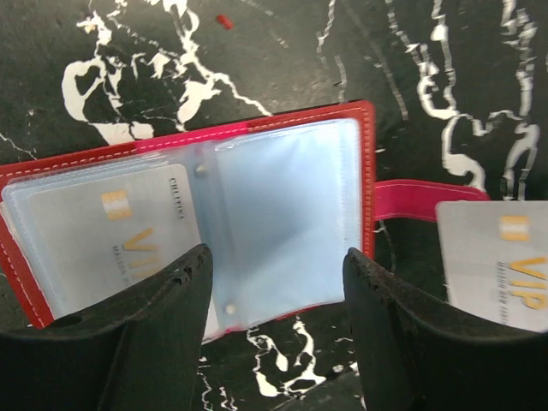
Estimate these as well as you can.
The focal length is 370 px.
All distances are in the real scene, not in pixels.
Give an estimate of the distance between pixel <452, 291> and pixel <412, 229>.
around 5.2 cm
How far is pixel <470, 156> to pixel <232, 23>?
around 14.3 cm
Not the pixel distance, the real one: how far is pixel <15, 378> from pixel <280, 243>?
around 12.7 cm
